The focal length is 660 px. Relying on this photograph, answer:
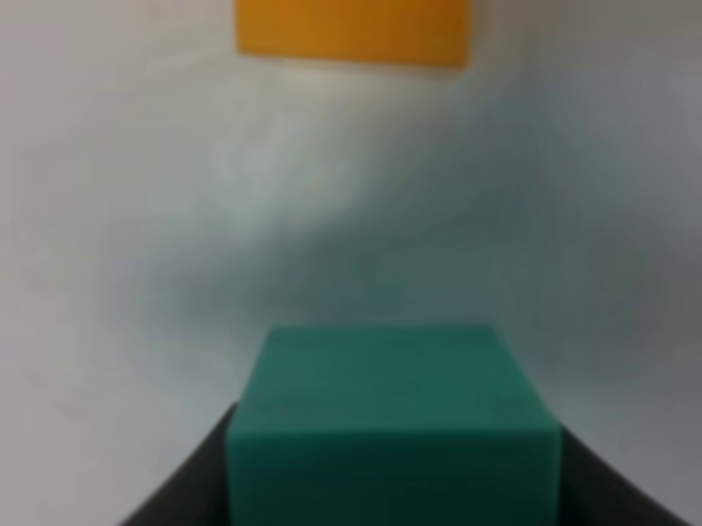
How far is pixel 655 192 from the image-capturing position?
0.409 ft

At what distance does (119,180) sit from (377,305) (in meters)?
0.059

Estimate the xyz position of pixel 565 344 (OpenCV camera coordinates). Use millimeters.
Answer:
(43, 15, 132)

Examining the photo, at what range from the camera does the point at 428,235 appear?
0.132 metres

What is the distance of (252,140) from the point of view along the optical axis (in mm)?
133

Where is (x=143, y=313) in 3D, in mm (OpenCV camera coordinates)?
(-44, 10, 142)

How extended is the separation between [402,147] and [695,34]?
0.183 ft

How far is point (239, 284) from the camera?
13.9 centimetres

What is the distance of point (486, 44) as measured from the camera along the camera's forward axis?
0.124 m

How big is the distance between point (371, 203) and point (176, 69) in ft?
0.154

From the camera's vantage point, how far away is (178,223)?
0.452ft

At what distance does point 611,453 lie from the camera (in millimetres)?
139

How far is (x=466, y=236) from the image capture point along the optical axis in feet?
0.432

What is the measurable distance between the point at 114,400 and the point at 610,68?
0.121 meters
